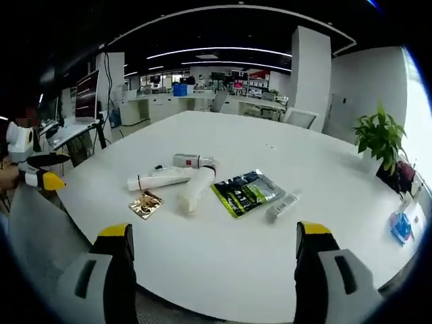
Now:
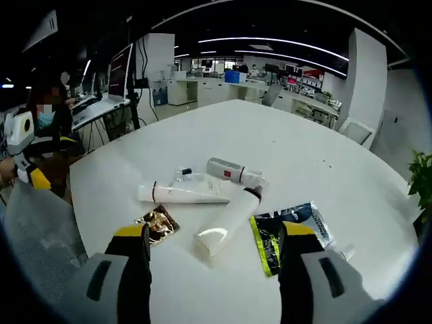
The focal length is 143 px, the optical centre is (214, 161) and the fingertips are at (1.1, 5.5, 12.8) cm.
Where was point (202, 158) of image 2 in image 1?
[167, 157]
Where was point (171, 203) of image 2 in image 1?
[153, 188]
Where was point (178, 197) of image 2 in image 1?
[158, 182]
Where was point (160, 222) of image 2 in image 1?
[149, 201]
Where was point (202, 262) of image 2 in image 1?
[185, 217]
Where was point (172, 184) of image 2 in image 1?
[151, 174]
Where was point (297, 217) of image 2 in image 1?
[246, 181]
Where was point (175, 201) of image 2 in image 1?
[156, 185]
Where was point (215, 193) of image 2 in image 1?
[182, 174]
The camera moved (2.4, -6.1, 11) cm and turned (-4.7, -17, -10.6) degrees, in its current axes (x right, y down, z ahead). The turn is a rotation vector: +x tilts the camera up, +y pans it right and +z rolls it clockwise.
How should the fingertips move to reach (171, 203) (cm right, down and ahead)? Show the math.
In image 1: (153, 188)
Lens distortion: small
Corrected for the turn = (153, 188) rotated by (4.7, 17, 10.6) degrees = (196, 167)
Parallax in y = 167 − 203 = -36 px
Pixels from centre = 167 − 161 = 6 px
Depth = (focal length × move down − pixels from centre × move ahead) ÷ parallax = (143 × (-6.1) − 6 × 11) ÷ (-36) = (-872.3 − 66) ÷ (-36) = -938.3 ÷ (-36) = 26.1 cm
Right of the camera ≈ -8.4 cm
Down from the camera ≈ 8.2 cm
Offset = (right, down, depth) − fingertips = (-8.4, 8.2, 26.1) − (1.1, 5.5, 12.8) = (-9.5, 2.7, 13.3) cm
If I closed now, would that point be between the fingertips? no
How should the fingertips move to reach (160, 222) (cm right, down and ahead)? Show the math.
In image 1: (149, 201)
Lens distortion: too large to triangulate
Estimated depth ≈ 21.5 cm
Right of the camera ≈ -9.2 cm
Down from the camera ≈ 10.4 cm
Offset = (right, down, depth) − fingertips = (-9.2, 10.4, 21.5) − (1.1, 5.5, 12.8) = (-10.3, 4.9, 8.7) cm
If I closed now, would that point be between the fingertips? no
